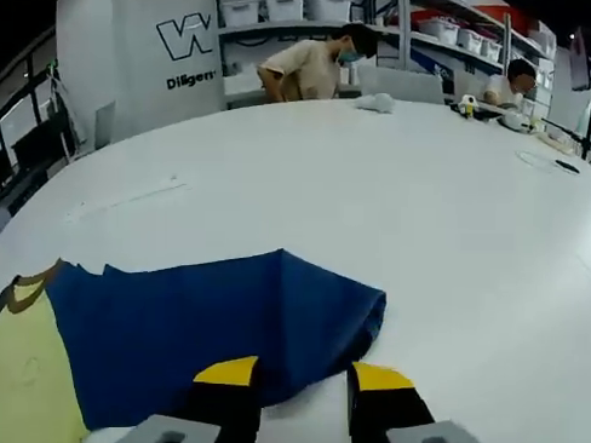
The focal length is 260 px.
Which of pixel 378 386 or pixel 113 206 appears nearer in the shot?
pixel 378 386

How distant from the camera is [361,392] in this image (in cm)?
7.3

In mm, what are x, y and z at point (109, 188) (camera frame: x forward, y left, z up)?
(389, 350, 72)

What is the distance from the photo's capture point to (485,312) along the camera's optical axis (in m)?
0.14

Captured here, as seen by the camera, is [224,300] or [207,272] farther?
[207,272]

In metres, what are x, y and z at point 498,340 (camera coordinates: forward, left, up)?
(0.118, -0.138, -0.076)

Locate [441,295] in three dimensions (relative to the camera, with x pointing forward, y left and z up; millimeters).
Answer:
(158, -106, -52)

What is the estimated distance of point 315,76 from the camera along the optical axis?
47.41 inches

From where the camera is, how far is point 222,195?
303 mm

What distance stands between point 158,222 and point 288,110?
58.0 centimetres

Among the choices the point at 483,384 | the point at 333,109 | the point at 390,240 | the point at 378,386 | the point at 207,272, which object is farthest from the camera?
the point at 333,109

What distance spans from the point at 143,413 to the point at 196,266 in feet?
0.40

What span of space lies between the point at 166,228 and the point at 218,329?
15.4cm

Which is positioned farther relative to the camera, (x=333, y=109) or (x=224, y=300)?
(x=333, y=109)

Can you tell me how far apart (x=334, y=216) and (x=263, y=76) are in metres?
1.14

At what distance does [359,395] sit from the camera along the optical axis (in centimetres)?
7.2

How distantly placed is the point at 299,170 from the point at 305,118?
339mm

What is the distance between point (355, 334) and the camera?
134 millimetres

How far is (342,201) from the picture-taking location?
0.27 m

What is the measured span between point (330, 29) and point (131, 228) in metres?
2.47

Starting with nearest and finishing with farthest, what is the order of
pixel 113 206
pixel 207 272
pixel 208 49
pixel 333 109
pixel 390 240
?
pixel 207 272 → pixel 390 240 → pixel 113 206 → pixel 333 109 → pixel 208 49

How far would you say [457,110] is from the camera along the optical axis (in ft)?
2.66

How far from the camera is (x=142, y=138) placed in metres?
0.71
